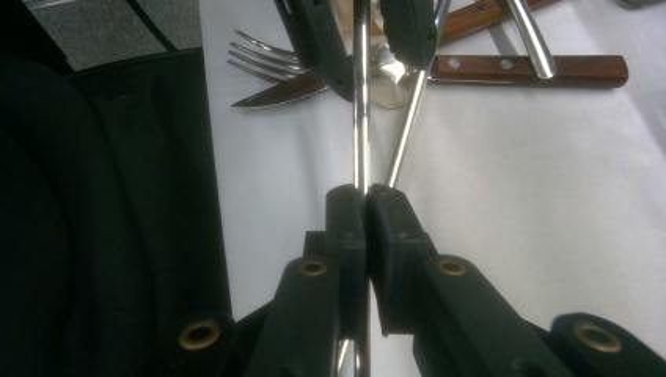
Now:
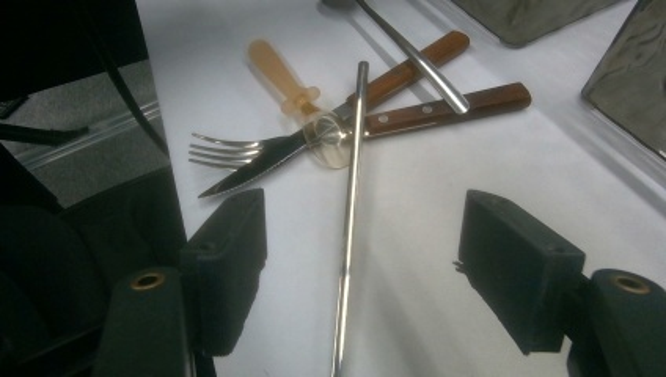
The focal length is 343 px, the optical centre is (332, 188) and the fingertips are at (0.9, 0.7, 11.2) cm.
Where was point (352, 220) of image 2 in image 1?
[396, 171]
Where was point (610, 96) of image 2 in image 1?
out of view
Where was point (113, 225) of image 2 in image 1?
[130, 107]
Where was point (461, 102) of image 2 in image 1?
[548, 66]
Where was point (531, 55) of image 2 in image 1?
[643, 23]
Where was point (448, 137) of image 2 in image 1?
[518, 102]
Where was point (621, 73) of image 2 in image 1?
out of view
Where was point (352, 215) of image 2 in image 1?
[397, 166]
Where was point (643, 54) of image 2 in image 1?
out of view
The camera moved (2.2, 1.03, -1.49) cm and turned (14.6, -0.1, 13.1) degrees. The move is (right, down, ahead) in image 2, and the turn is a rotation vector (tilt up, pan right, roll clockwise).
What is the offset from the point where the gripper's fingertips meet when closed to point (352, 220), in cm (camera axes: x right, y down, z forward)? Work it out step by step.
Match in image 1: (396, 171)
Lens distortion: small
Corrected for the turn = (396, 171) rotated by (-14.6, 0.1, -13.1) degrees = (402, 244)
Parallax in x = 402 − 352 = 50 px
Pixels from centre = 402 − 332 = 70 px
Depth = (focal length × move right − pixels from centre × move ahead) ÷ parallax = (343 × 2.2 − 70 × (-1.49)) ÷ 50 = (754.6 − (-104.3)) ÷ 50 = 858.9 ÷ 50 = 17.2 cm
Right of the camera = (x − centre x) × depth ÷ focal length = (352 − 332) × 17.2 ÷ 343 = 1.0 cm
Down from the camera = (y − centre y) × depth ÷ focal length = (220 − 188) × 17.2 ÷ 343 = 1.6 cm
From the fingertips = (right, down, depth) − fingertips = (1.0, 1.6, 17.2) − (0.9, 0.7, 11.2) = (0.1, 0.9, 6.0) cm
Would the fingertips close on that exact spot? no
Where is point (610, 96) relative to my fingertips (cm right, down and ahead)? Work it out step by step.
Match in image 1: out of view, so can't triangulate
Depth by eye ≈ 18.5 cm
Right of the camera ≈ 15.2 cm
Down from the camera ≈ -5.0 cm
From the fingertips = (right, down, depth) − fingertips = (15.2, -5.0, 18.5) − (0.9, 0.7, 11.2) = (14.3, -5.7, 7.3) cm
Would the fingertips close on that exact spot? no
